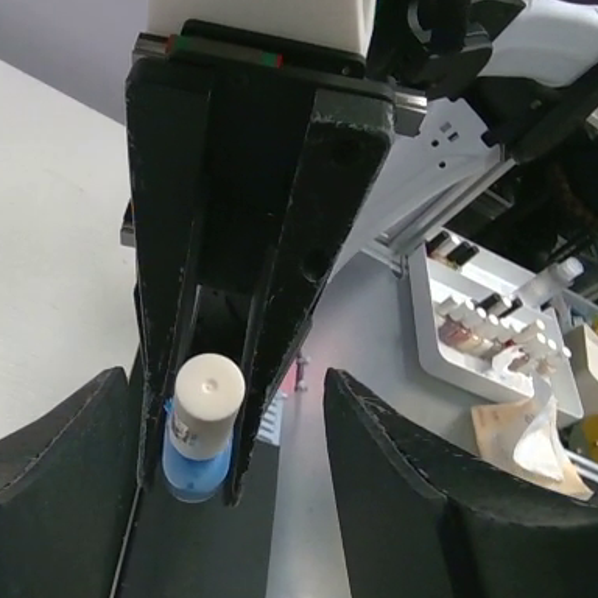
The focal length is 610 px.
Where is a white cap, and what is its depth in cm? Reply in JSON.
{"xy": [207, 396], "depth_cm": 13.4}
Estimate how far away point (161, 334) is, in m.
0.184
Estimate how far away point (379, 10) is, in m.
0.248
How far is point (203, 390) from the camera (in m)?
0.134
